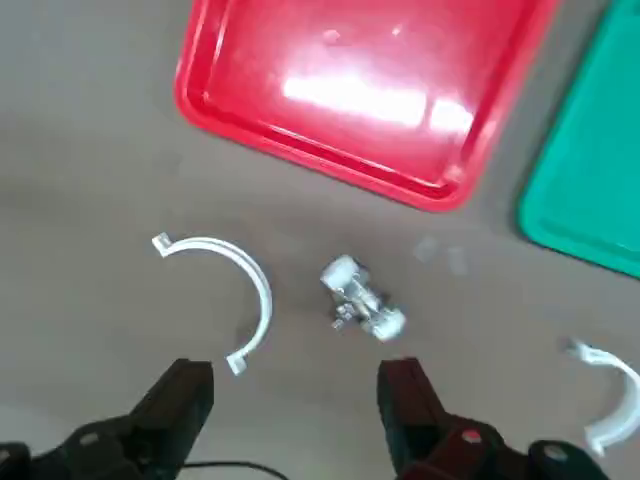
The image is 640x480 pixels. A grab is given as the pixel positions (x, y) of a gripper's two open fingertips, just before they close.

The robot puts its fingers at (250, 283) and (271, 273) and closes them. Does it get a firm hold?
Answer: Yes

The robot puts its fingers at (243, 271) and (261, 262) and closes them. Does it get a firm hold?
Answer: Yes

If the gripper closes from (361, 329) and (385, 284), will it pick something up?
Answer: Yes

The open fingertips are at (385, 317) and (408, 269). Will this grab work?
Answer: No

